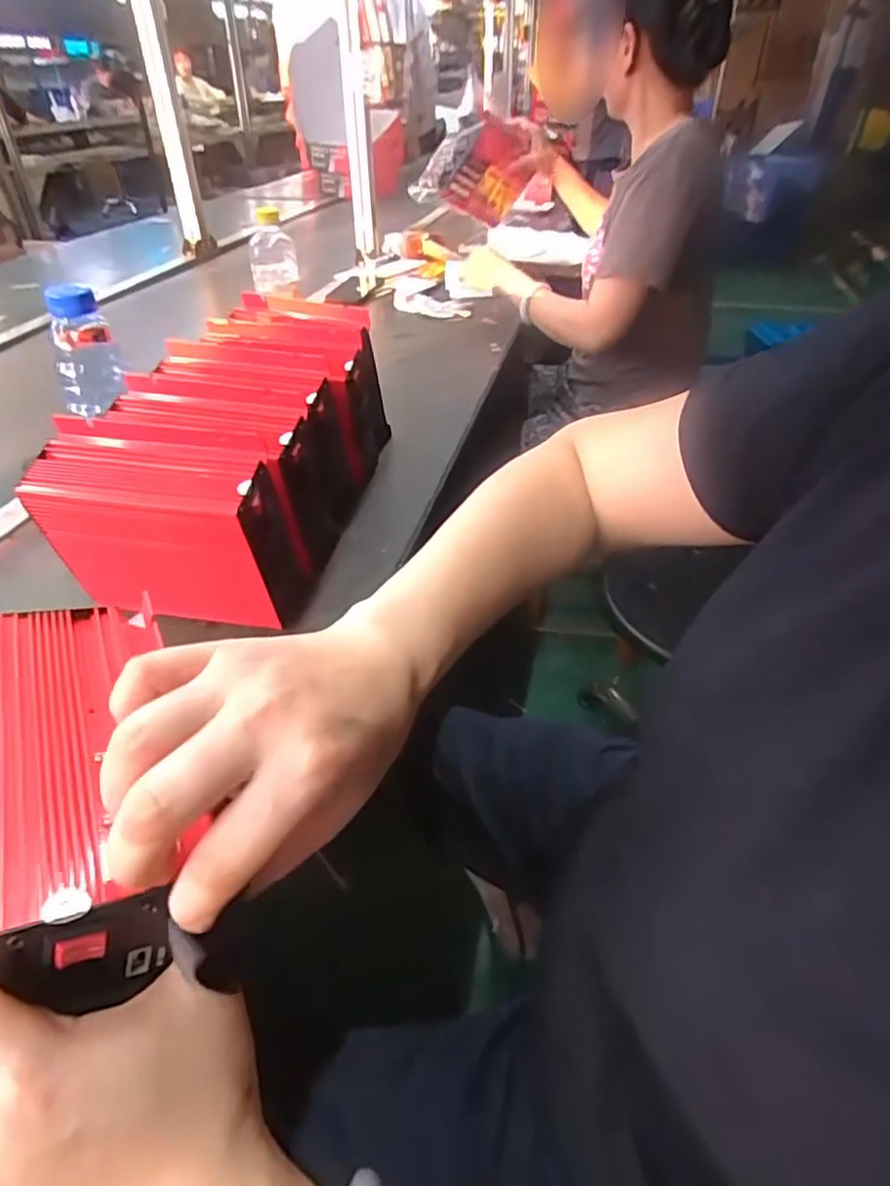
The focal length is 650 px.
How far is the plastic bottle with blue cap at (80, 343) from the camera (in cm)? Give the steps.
Opposite edges: (67, 284), (100, 415)
Actual span ≈ 13.4 cm
Span in pixels = sqrt((100 - 67)^2 + (415 - 284)^2) = 135 px
Depth = focal length * actual span / span in pixels = 650 * 13.4 / 135 = 64.5 cm
